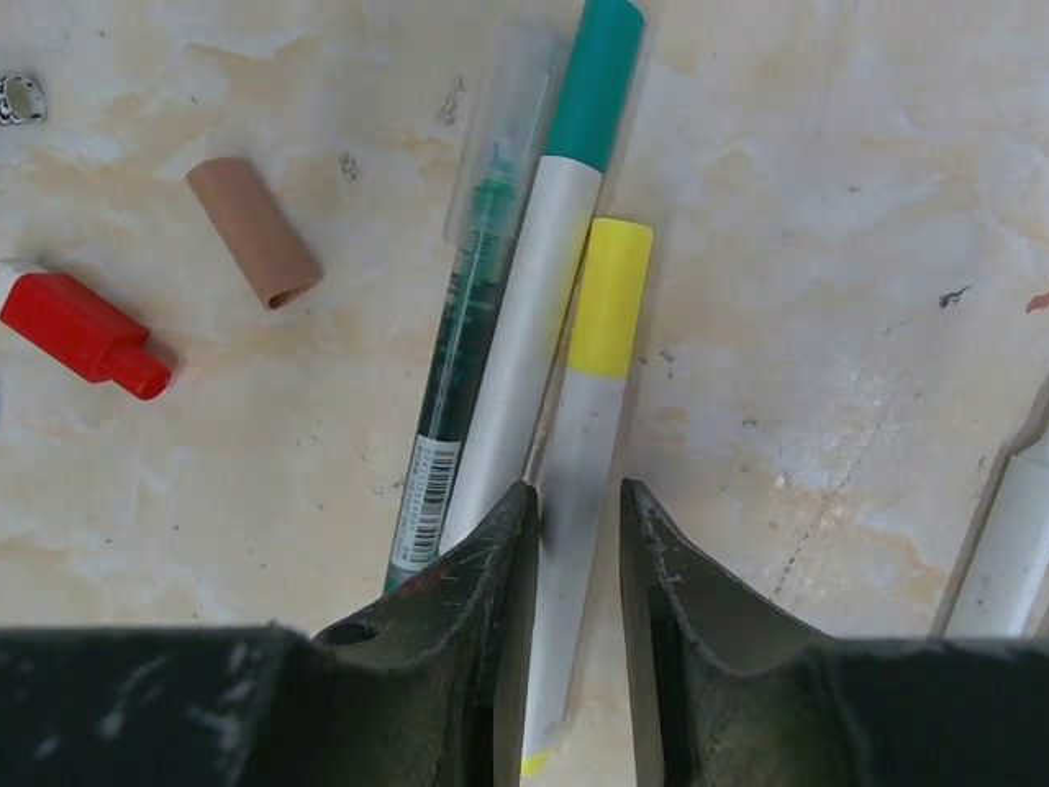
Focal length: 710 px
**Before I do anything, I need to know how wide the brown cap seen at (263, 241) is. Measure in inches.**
0.5 inches.

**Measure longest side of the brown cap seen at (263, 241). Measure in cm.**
3.1 centimetres.

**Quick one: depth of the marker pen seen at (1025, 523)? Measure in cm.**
14.3 centimetres.

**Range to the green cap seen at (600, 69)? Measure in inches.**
5.2 inches.

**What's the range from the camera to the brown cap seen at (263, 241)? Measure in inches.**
5.7 inches.

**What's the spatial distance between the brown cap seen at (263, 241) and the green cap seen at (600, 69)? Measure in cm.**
7.6 centimetres.

